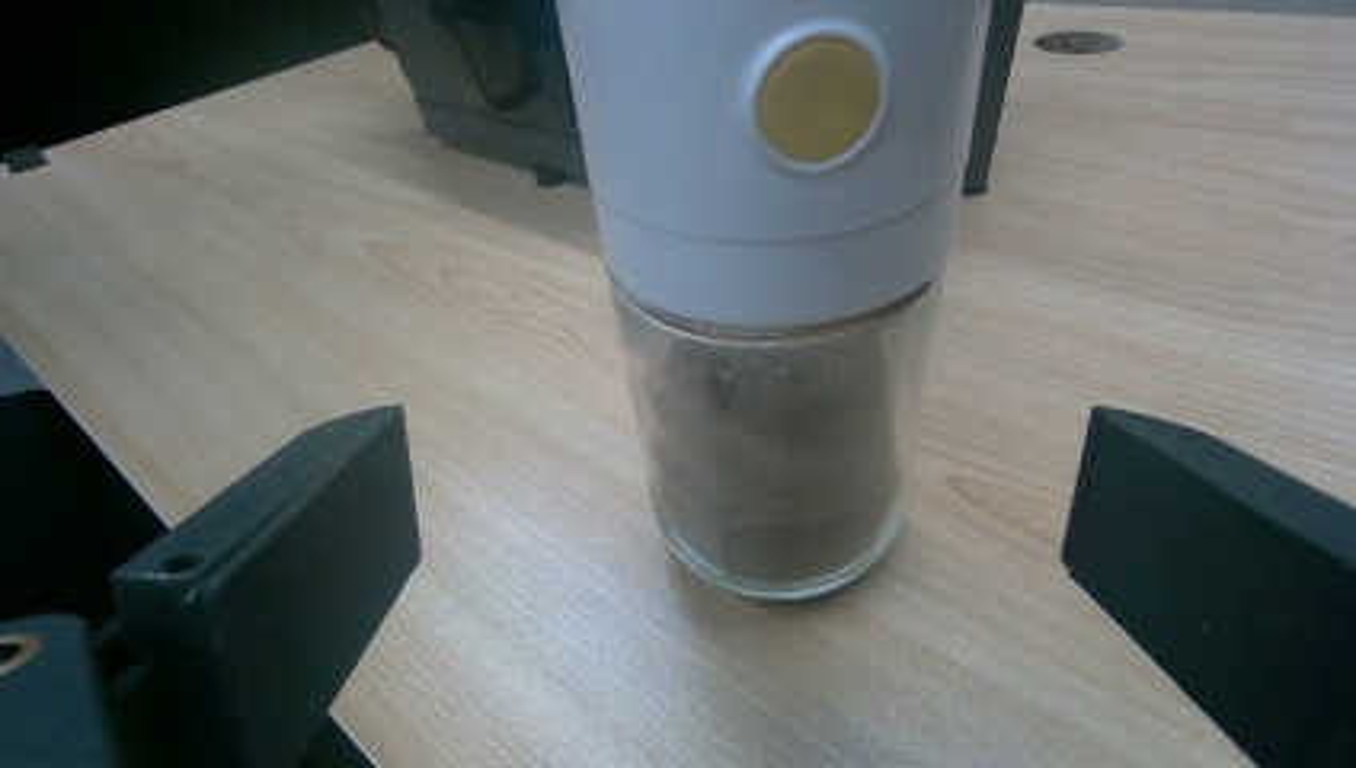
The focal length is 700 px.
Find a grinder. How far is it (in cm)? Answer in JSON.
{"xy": [778, 110], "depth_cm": 8.2}
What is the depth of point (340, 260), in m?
0.303
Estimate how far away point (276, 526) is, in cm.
6.3
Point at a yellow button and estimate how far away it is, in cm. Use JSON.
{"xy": [820, 88], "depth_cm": 8.0}
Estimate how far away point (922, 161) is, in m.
0.092
